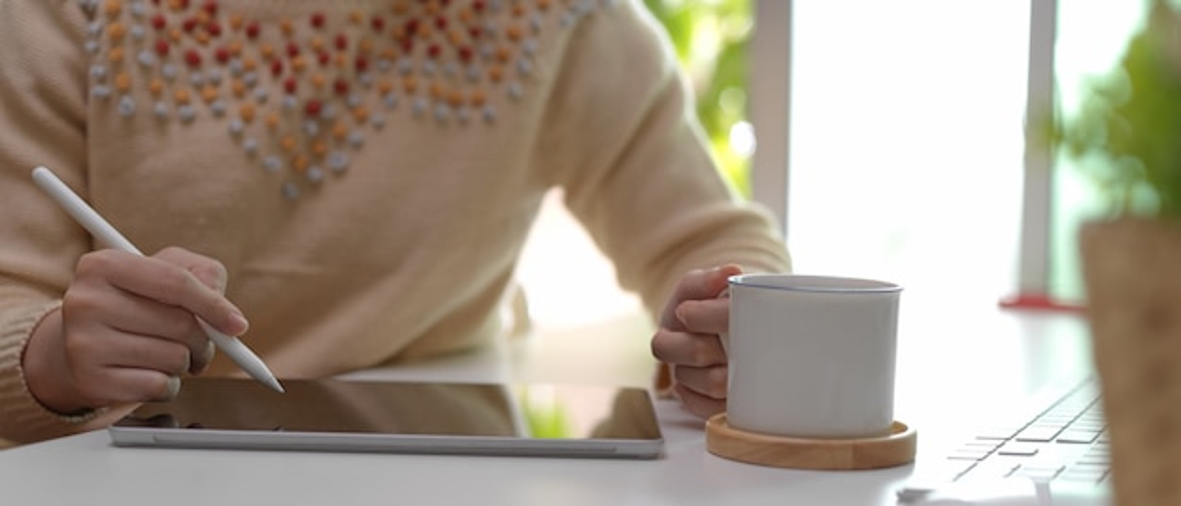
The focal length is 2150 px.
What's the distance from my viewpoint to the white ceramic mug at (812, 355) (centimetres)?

94.1 cm from the camera.

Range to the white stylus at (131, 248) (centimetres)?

Approximately 103.3 cm.

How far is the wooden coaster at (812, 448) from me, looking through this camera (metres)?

It's roughly 0.942 m from the lens.

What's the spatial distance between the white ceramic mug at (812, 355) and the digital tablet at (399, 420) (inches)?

Best guess: 7.6 in.

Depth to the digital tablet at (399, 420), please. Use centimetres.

Roughly 98.8 cm.

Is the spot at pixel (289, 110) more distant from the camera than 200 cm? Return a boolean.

false

